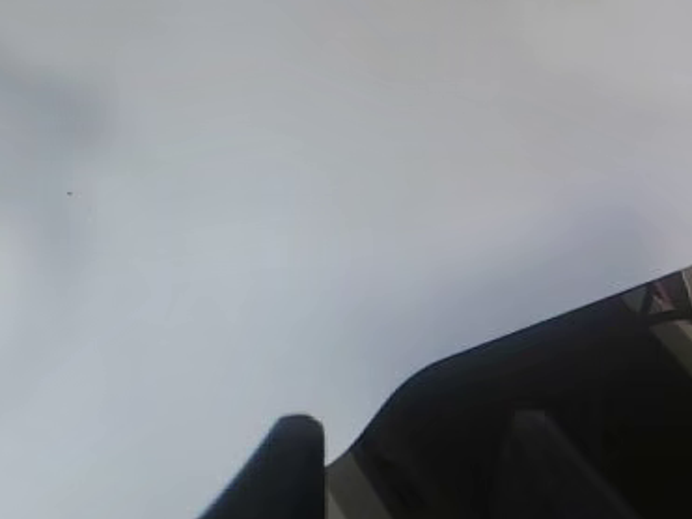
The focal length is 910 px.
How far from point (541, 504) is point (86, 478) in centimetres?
28.2

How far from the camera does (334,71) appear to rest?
1.109 ft

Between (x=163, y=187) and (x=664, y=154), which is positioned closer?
(x=163, y=187)

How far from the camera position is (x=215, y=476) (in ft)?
1.158

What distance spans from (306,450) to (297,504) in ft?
0.034

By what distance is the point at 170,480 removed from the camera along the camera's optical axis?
351 millimetres

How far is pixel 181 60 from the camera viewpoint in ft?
1.081

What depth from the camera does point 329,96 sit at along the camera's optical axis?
339mm

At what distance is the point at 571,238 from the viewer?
1.187 feet

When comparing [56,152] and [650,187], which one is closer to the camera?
[56,152]

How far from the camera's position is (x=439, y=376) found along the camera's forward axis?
1.214 ft

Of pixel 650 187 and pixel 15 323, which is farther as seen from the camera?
pixel 650 187

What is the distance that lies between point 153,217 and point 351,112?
0.268 feet

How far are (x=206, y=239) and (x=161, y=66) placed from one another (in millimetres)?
64

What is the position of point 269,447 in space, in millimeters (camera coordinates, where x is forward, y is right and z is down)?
(108, -9, 22)

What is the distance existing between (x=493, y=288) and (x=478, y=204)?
0.112 feet

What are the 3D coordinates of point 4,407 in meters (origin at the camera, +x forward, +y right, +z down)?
(0.337, -0.121, 0.053)

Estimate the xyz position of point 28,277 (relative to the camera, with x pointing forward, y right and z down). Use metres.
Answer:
(0.332, -0.111, 0.006)

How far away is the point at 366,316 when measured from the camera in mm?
353

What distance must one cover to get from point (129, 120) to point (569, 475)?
10.32 inches

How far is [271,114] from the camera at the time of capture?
33.7 centimetres
